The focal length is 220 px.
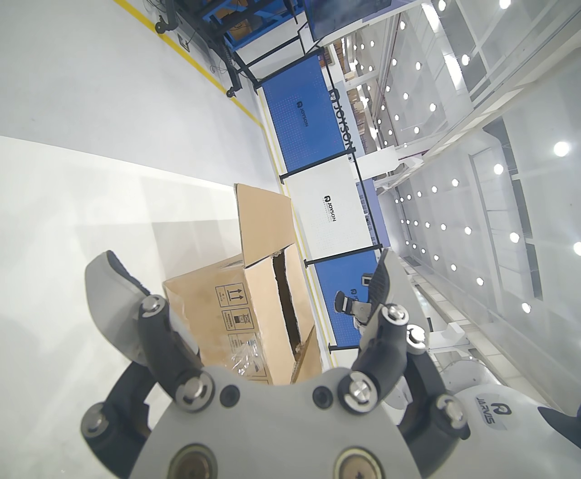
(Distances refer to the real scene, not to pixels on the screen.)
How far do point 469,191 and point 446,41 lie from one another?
316.1 centimetres

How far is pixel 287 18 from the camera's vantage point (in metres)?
2.233

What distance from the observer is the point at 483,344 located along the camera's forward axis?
478.3 cm

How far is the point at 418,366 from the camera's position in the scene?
0.074 metres

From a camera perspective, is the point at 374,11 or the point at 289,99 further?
the point at 289,99

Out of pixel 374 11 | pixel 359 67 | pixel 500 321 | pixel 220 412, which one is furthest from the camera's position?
pixel 359 67

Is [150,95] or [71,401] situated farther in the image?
[150,95]

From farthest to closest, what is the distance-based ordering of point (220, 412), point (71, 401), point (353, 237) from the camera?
point (353, 237) > point (71, 401) > point (220, 412)

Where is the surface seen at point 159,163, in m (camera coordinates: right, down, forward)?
(-0.682, -0.461, 1.232)

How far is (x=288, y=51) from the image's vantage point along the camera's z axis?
276.3cm

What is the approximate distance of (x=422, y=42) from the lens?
407.0cm

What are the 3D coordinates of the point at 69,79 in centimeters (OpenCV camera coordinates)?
(-90.3, -71.4, 84.4)

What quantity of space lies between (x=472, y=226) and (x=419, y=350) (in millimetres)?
6832

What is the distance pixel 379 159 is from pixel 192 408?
20.144 ft

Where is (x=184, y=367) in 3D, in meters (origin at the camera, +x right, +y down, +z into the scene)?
(-0.030, 0.039, 0.067)

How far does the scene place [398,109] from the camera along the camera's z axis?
20.386ft

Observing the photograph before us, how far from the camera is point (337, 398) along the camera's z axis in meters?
0.055

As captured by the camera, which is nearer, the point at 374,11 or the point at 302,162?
the point at 374,11

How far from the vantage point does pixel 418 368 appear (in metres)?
0.074

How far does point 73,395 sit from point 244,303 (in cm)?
21.0

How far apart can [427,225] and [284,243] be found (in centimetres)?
786.6

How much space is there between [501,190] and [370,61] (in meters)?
4.517

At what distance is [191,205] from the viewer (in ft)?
1.554
